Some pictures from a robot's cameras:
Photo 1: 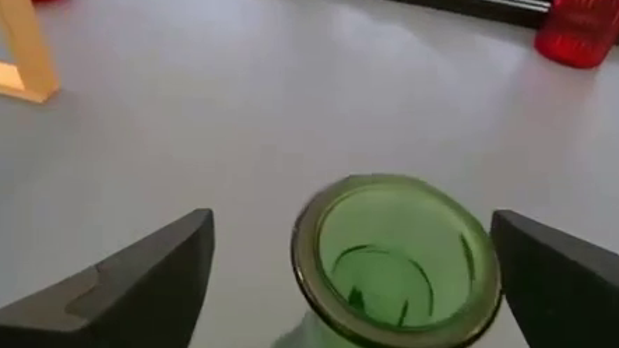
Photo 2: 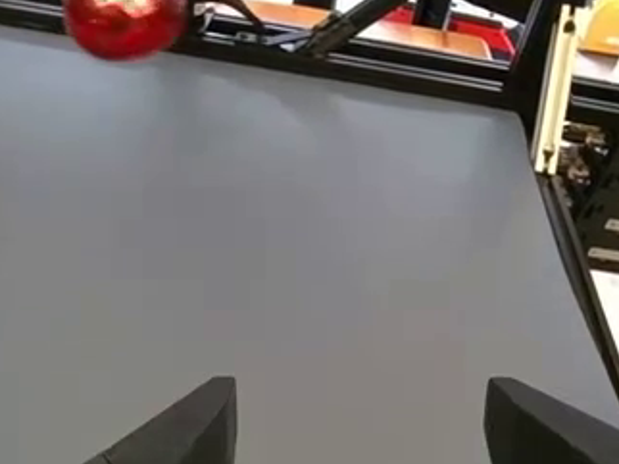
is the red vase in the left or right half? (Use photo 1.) right
